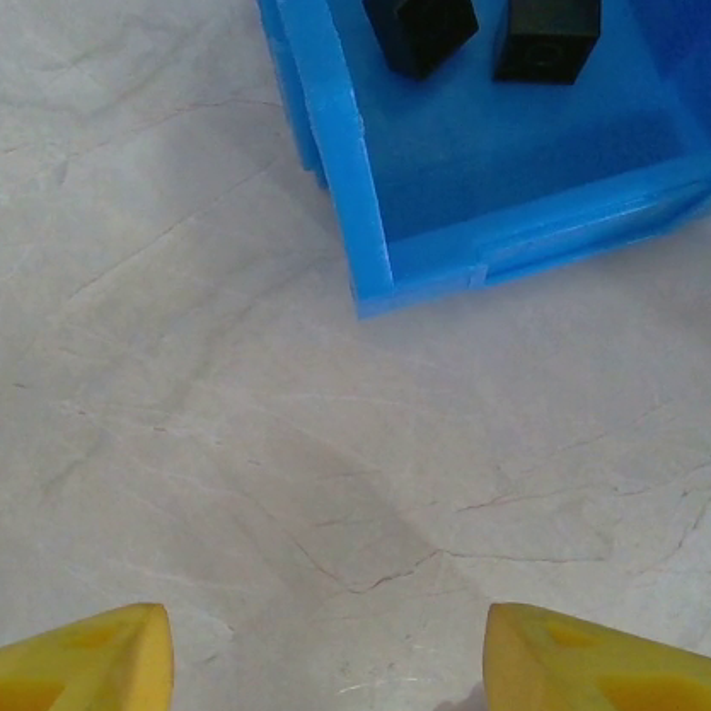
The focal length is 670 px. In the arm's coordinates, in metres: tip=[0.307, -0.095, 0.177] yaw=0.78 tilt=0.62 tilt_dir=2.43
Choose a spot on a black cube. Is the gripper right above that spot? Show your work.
Black cube: pixel (423, 17)
Where the gripper would land: (347, 550)
Offset right in the picture ≈ 0.032 m
Offset up in the picture ≈ 0.189 m
Picture right, in the arm's axes = (cos(yaw), sin(yaw)) = (cos(0.78), sin(0.78)) = (0.711, 0.703)
Picture up, in the arm's axes = (-sin(yaw), cos(yaw)) = (-0.703, 0.711)
Move = offset right · picture right + offset up · picture up = 0.032 · (0.711, 0.703) + 0.189 · (-0.703, 0.711) = (-0.110, 0.157) m
Goal = tip + move = (0.307, -0.095) + (-0.110, 0.157) = (0.197, 0.062) m
Length of the move = √((-0.110)² + 0.157²) = 0.192 m
Lined up (within 0.02 m)? 0.192 ≥ 0.02, so no
